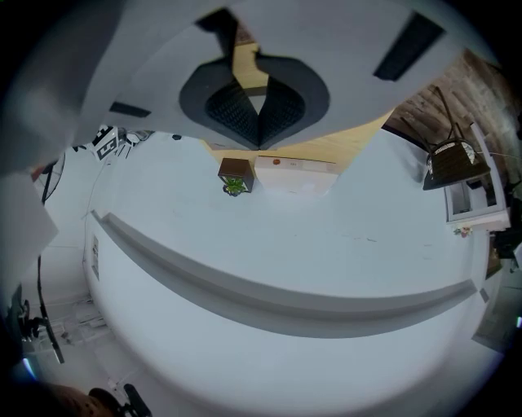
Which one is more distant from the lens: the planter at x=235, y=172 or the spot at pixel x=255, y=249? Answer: the spot at pixel x=255, y=249
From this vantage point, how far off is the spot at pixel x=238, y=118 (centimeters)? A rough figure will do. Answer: around 8 cm
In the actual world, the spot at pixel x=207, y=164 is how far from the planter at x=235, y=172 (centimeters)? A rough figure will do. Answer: around 41 cm
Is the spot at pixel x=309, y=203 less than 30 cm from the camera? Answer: no
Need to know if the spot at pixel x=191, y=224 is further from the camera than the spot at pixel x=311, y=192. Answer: yes
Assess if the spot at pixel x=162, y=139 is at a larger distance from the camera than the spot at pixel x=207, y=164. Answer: yes
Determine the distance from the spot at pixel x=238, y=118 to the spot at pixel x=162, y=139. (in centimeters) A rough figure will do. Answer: around 151 cm
